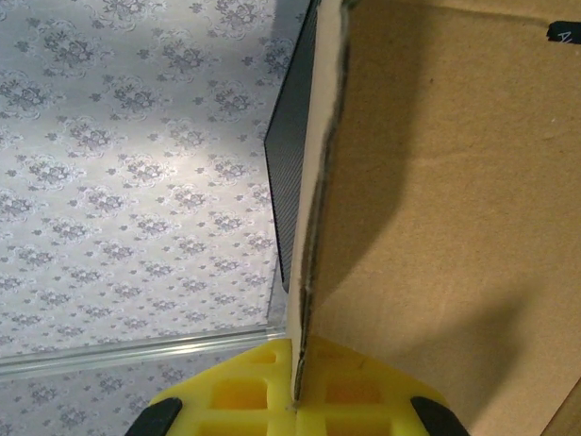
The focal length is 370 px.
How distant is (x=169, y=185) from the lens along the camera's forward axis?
0.590m

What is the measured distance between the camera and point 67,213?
0.584 metres

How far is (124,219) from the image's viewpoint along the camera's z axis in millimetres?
615

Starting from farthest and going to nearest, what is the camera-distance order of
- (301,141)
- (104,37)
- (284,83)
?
(104,37) → (284,83) → (301,141)

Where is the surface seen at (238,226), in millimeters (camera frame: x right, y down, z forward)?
(-96, 15, 681)

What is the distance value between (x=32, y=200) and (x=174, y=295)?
0.327 metres

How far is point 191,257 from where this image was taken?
0.711 metres

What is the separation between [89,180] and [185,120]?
178mm

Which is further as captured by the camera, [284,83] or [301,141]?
[284,83]

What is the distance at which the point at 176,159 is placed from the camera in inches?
22.15

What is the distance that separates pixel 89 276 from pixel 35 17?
0.444 metres

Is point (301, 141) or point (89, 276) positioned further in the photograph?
point (89, 276)

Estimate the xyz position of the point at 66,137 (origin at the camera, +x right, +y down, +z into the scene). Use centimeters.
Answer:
(-30.7, -11.1, 50.3)

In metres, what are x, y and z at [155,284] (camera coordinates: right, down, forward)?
(-0.272, 0.134, 0.740)

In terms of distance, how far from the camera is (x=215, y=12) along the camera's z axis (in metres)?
0.440

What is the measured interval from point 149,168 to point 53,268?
0.280 metres

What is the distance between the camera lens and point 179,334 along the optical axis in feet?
2.876

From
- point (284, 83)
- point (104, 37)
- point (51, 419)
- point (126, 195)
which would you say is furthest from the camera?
point (51, 419)

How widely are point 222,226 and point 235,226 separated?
2.4cm

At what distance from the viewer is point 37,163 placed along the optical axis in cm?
51.8

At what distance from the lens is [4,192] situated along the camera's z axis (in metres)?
0.536

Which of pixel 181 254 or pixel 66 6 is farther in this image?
pixel 181 254

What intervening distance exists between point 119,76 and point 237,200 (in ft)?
0.859
